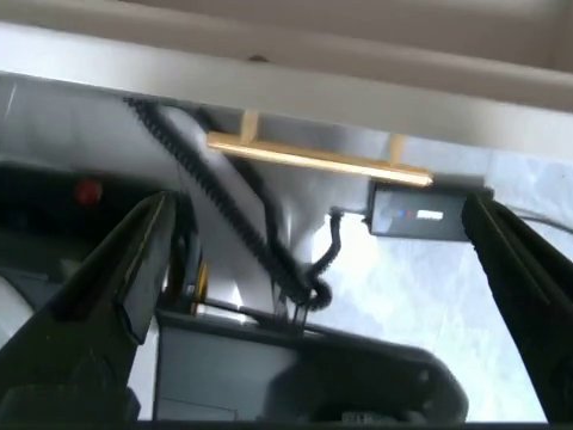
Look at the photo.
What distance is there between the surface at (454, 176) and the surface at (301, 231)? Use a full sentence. The direct distance between the surface at (454, 176) and the surface at (301, 231) works out to 11.8 in.
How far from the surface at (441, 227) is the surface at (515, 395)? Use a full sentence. A string stretched from the surface at (515, 395) to the surface at (441, 227) would measure 19.1 in.
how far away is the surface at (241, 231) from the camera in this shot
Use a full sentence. In camera coordinates, the surface at (241, 231) has a depth of 19.4 in.
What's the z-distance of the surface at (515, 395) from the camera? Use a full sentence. Seen from the camera, the surface at (515, 395) lies at a depth of 34.5 in.
